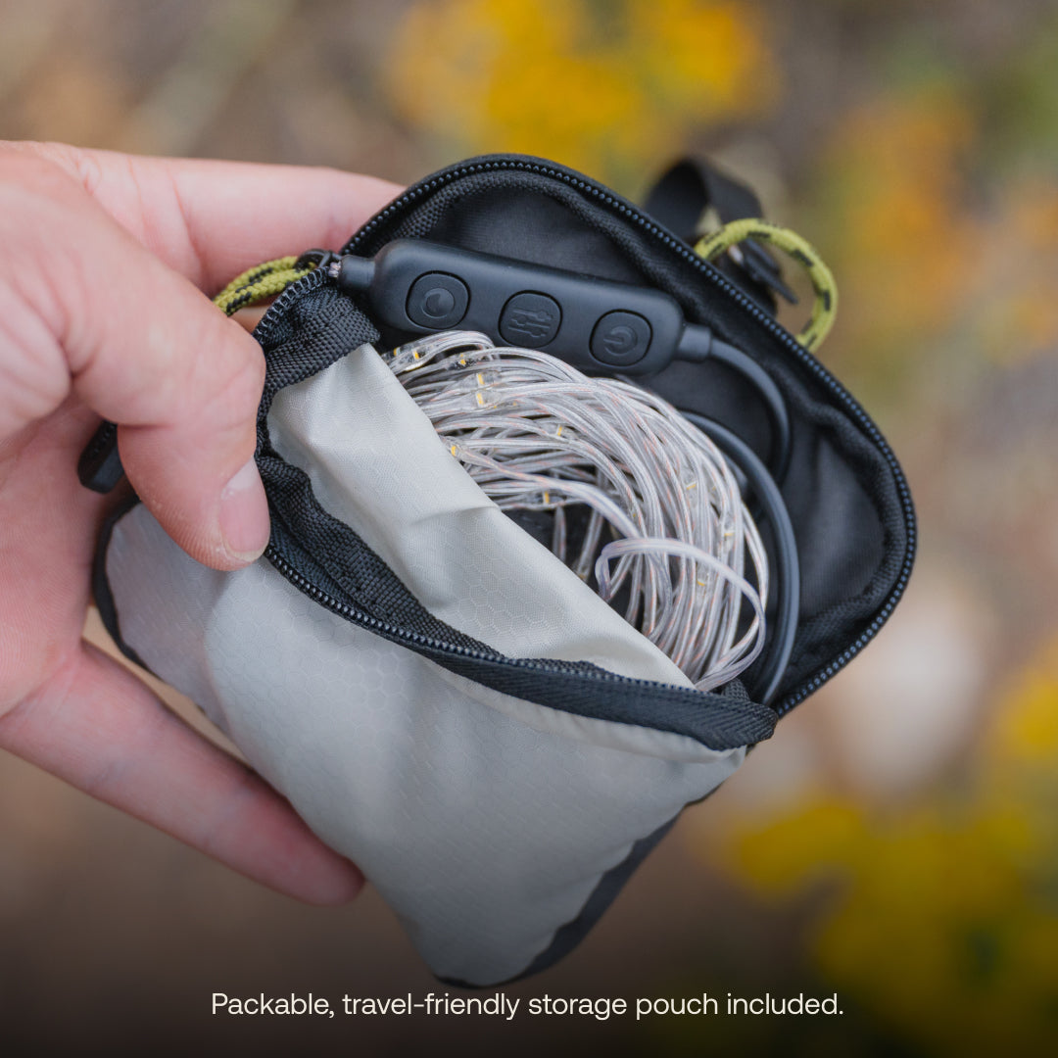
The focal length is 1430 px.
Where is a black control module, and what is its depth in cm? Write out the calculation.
Position in the image: (517, 306)
Edges: (333, 267), (704, 334)
Size in pixels = sqrt((704 - 333)^2 + (334 - 267)^2) = 377 px
Physical size: about 6.6 cm
Distance from the camera = focal length * physical size / size in pixels = 1430 * 6.6 / 377 = 25.0 cm
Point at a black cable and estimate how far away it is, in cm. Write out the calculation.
Position in the image: (783, 554)
Edges: (737, 434), (775, 695)
Size in pixels = sqrt((775 - 737)^2 + (695 - 434)^2) = 264 px
Physical size: about 4.8 cm
Distance from the camera = focal length * physical size / size in pixels = 1430 * 4.8 / 264 = 26.0 cm
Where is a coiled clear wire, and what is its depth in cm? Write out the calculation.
Position in the image: (621, 487)
Edges: (434, 334), (764, 633)
Size in pixels = sqrt((764 - 434)^2 + (633 - 334)^2) = 445 px
Physical size: about 8.0 cm
Distance from the camera = focal length * physical size / size in pixels = 1430 * 8.0 / 445 = 25.7 cm
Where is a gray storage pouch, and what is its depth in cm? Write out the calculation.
Position in the image: (483, 613)
Edges: (349, 855), (679, 246)
Size in pixels = sqrt((679 - 349)^2 + (855 - 246)^2) = 693 px
Physical size: about 12.4 cm
Distance from the camera = focal length * physical size / size in pixels = 1430 * 12.4 / 693 = 25.6 cm
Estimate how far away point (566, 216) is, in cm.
26.0
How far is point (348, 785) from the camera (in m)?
0.264
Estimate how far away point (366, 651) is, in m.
0.257
